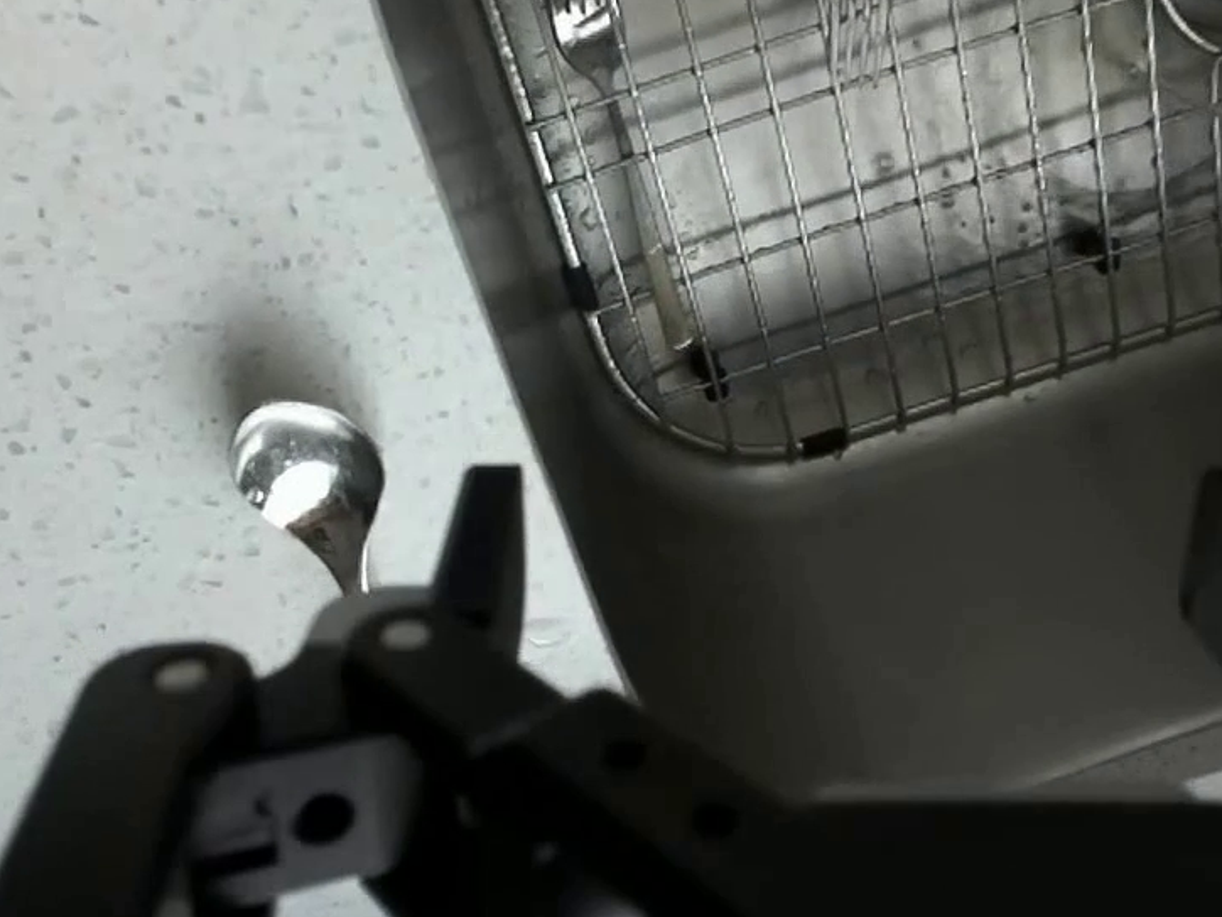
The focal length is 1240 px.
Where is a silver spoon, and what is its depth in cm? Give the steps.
Pixel: (308, 455)
Edge pixels: (249, 414), (369, 526)
Apparent size = sqrt((369 - 249)^2 + (526 - 414)^2) = 164 px
Actual size: about 3.9 cm
Distance = focal length * actual size / apparent size = 1240 * 3.9 / 164 = 29.5 cm
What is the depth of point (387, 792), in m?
0.114
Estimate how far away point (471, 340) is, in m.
0.290
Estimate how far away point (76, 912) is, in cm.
8.1
